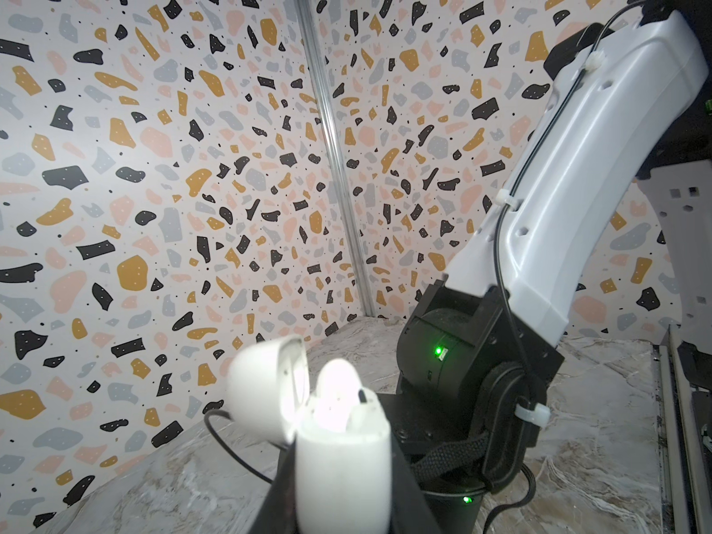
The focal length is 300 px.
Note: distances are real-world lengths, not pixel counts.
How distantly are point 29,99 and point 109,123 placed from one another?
4.09 inches

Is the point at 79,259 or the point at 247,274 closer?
the point at 79,259

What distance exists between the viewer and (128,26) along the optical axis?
584 mm

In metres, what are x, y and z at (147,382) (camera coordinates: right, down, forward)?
(-0.431, 0.223, 0.586)

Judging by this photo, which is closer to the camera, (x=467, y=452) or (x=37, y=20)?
(x=467, y=452)

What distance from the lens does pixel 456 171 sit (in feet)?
2.60

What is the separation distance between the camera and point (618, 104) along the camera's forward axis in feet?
0.59

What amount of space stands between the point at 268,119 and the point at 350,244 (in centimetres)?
43.0

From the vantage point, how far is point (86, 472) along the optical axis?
0.50 meters

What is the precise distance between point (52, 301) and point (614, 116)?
2.449 ft

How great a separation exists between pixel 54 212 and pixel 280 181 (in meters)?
0.48

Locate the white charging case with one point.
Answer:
(343, 472)

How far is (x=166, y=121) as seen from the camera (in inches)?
24.69

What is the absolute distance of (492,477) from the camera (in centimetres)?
15.2

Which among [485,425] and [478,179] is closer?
[485,425]

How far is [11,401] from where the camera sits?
17.47 inches

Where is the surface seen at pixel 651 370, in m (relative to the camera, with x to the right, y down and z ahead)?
(0.476, 0.156, 0.502)

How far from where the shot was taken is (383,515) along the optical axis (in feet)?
0.20
